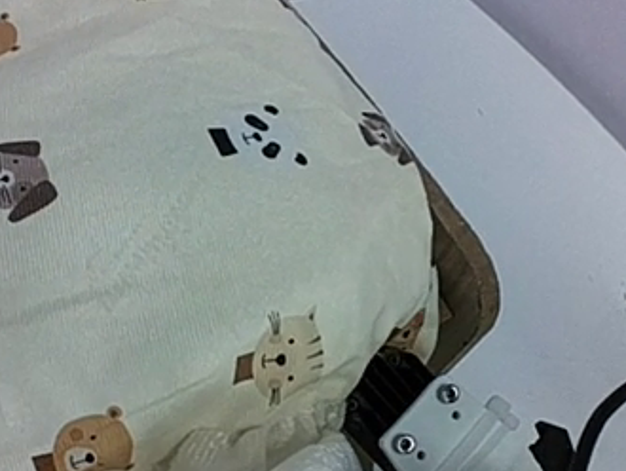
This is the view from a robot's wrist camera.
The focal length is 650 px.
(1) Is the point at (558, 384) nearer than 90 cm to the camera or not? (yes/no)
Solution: yes
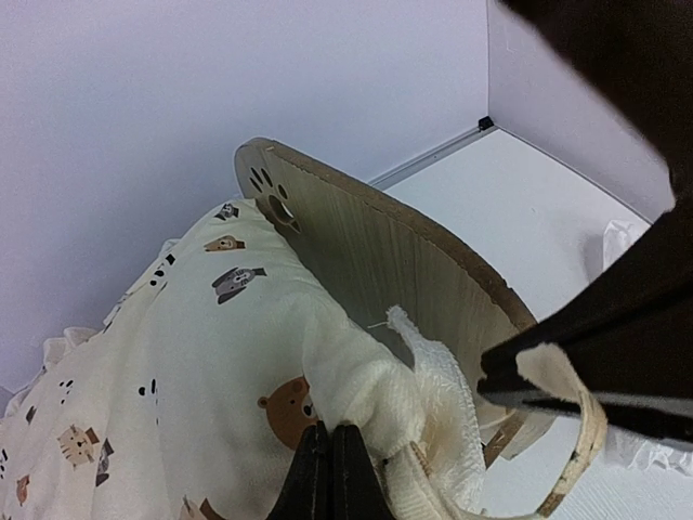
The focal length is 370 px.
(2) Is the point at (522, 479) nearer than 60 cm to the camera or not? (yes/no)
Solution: yes
